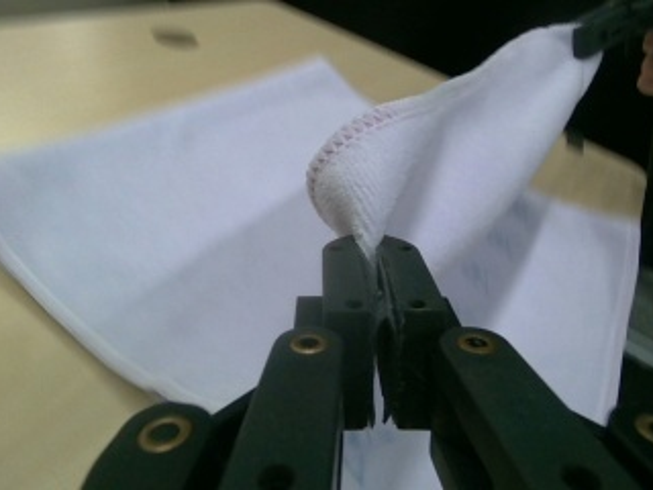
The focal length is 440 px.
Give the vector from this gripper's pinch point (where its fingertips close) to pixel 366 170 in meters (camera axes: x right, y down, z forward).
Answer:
(0.003, -0.031, 0.026)

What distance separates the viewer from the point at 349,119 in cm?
42.3

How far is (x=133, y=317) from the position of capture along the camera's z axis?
0.726 ft

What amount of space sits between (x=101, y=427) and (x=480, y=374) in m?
0.175

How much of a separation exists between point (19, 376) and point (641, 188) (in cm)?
55.9

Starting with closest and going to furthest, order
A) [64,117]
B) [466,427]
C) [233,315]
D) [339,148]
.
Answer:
[466,427]
[339,148]
[233,315]
[64,117]

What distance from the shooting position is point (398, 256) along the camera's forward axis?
10.3cm

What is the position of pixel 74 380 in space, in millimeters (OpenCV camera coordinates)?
(-111, 60, 193)

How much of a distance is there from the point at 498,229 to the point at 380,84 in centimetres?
24.0

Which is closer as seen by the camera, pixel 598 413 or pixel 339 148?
pixel 339 148

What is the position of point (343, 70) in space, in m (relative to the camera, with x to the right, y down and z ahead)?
(0.020, -0.200, 0.507)

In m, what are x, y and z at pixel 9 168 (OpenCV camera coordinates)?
(-0.197, -0.047, 0.271)

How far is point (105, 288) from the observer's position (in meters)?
0.228

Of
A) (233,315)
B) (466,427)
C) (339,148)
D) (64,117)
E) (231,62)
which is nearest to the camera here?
(466,427)

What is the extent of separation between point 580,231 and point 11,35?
52.8 cm

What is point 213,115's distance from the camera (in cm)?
36.9

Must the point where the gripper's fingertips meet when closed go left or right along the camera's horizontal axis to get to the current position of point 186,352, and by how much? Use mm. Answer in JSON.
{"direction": "left", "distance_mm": 77}

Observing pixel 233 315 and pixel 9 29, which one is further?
pixel 9 29

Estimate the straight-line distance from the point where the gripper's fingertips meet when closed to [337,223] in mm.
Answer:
28

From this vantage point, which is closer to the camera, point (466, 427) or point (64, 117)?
point (466, 427)

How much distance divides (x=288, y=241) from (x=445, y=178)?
0.422 feet

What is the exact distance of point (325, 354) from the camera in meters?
0.069

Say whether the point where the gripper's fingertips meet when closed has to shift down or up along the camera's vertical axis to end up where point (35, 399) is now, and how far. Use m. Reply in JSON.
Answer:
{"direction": "down", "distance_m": 0.057}

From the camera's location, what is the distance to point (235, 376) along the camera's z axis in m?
0.212

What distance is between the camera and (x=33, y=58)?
371 millimetres

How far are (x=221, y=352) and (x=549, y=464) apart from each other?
0.190 meters

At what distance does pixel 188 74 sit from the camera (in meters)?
0.414
